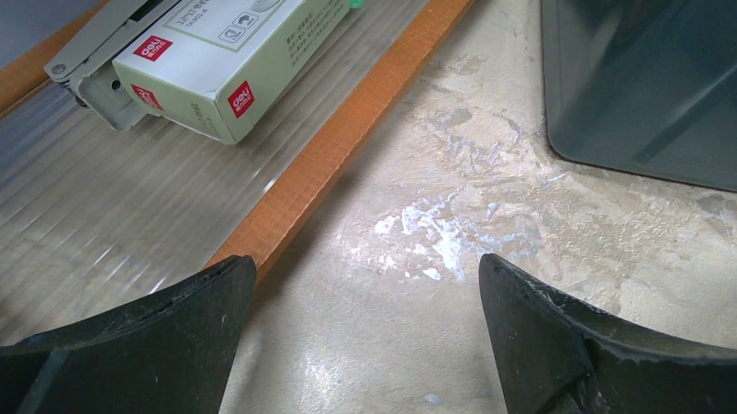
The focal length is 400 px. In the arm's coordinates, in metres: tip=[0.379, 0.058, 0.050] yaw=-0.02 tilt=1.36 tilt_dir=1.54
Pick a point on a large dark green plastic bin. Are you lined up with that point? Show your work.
Large dark green plastic bin: pixel (655, 37)
Where the gripper would land if it went straight down: (365, 290)
Error right in the image ≈ 0.099 m
Error up in the image ≈ 0.061 m
Image right, in the arm's axes = (cos(yaw), sin(yaw)) = (cos(-0.02), sin(-0.02)) = (1.000, -0.020)
Image up, in the arm's axes = (-sin(yaw), cos(yaw)) = (0.020, 1.000)
Move = error right · image right + error up · image up = 0.099 · (1.000, -0.020) + 0.061 · (0.020, 1.000) = (0.100, 0.059) m
Goal = tip + move = (0.379, 0.058) + (0.100, 0.059) = (0.479, 0.117) m
Length of the move = √(0.100² + 0.059²) = 0.116 m
Lined up (within 0.02 m)? 0.116 ≥ 0.02, so no
